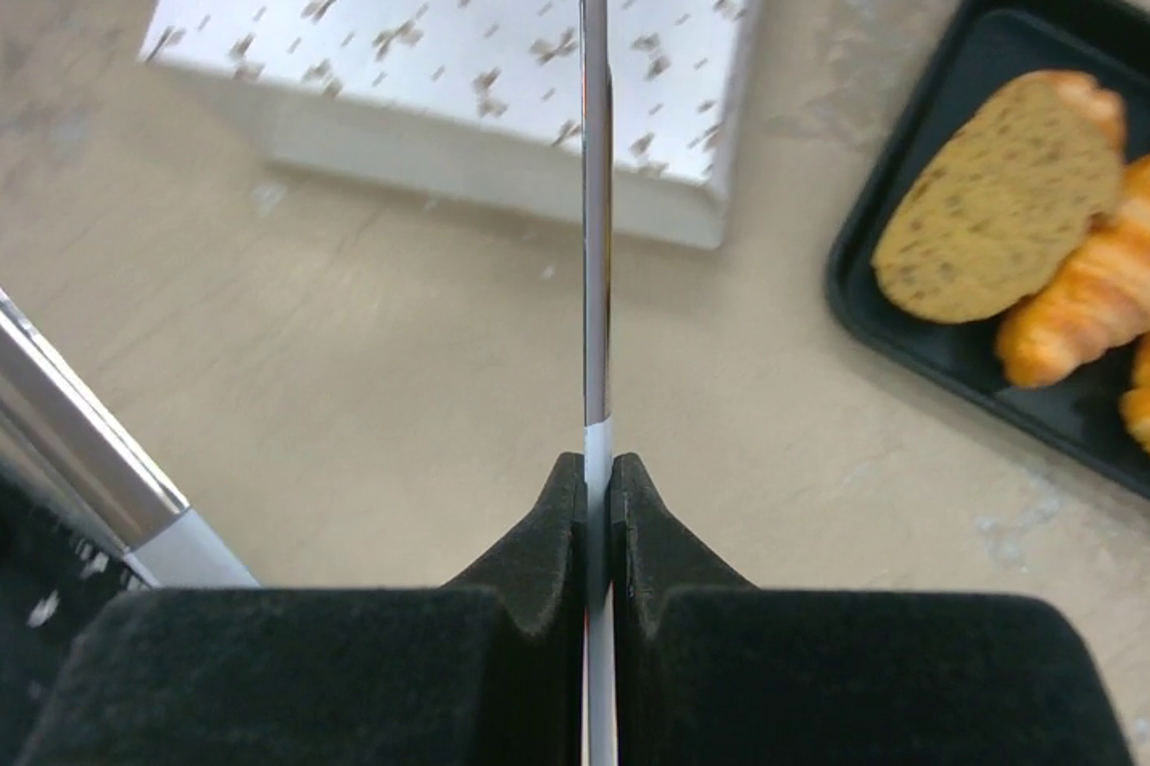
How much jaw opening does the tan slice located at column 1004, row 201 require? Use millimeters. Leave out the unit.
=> 76
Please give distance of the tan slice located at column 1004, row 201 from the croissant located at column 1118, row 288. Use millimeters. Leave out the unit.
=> 64
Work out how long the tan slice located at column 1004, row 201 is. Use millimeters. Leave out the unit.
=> 141
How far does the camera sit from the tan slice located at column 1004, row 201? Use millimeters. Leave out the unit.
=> 322
